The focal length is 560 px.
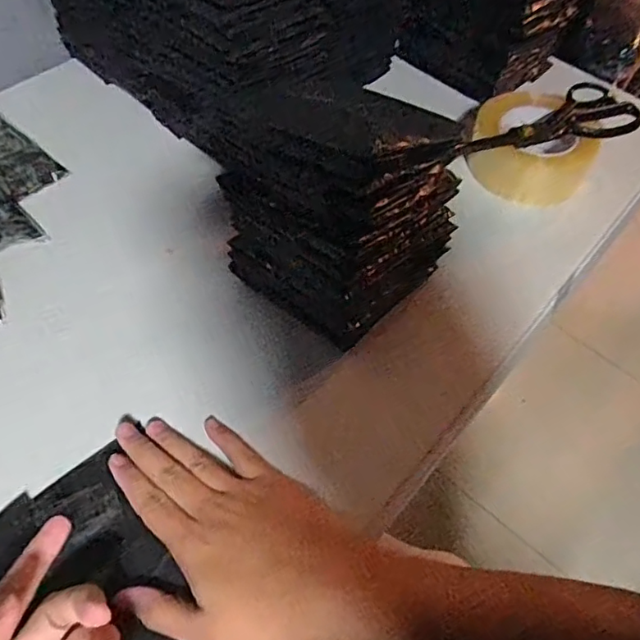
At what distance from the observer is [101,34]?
591 mm

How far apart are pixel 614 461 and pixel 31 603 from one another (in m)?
1.256

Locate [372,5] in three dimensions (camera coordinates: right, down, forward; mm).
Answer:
(57, -331, 590)

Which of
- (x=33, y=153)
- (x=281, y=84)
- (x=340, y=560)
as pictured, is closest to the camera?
(x=340, y=560)

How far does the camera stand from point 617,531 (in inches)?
50.93

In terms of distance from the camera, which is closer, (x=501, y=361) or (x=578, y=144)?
(x=501, y=361)

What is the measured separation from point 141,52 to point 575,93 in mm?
449

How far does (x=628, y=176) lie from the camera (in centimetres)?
59.7

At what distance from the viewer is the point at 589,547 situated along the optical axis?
4.398 ft

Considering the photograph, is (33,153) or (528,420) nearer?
(33,153)

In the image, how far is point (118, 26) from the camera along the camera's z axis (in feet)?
1.863

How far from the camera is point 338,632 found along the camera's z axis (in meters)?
0.325

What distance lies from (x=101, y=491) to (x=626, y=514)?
126.5 centimetres

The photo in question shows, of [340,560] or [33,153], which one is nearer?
[340,560]

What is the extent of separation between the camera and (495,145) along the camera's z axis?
1.871ft

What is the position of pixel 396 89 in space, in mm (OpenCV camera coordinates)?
(92, -274, 663)

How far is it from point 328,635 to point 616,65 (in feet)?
2.807

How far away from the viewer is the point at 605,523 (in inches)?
51.28

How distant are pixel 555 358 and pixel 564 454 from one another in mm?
239

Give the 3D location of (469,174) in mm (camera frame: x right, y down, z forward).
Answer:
(161, -156, 596)

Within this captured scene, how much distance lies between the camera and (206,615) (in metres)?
0.329

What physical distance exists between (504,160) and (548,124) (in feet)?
0.226

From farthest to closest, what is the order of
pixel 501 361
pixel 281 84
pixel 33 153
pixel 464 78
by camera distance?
pixel 464 78 → pixel 33 153 → pixel 281 84 → pixel 501 361
